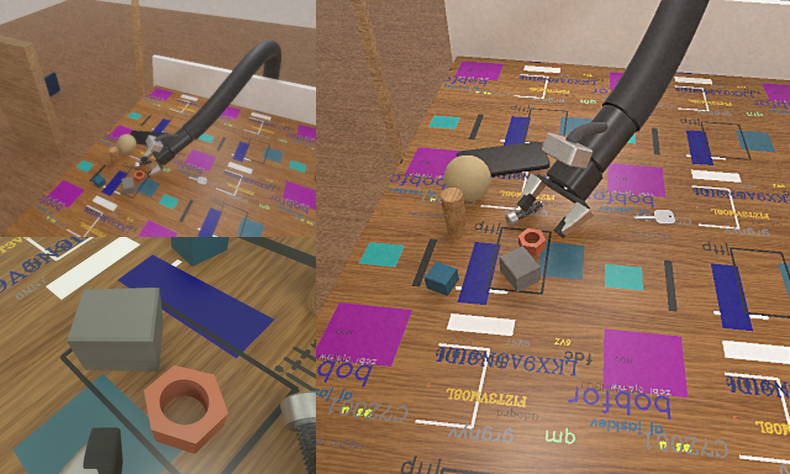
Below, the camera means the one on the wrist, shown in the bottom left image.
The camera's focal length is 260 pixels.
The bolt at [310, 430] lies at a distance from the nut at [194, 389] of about 1.9 inches.
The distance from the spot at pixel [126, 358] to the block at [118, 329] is 0.7 inches.
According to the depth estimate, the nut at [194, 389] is 4.8 inches from the camera.
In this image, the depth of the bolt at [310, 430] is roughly 4.1 inches.
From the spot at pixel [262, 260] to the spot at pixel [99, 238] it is 5.0 inches.
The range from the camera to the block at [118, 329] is 4.7 inches.
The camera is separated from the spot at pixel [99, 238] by 8.5 inches.
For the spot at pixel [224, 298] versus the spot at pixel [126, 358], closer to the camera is the spot at pixel [126, 358].
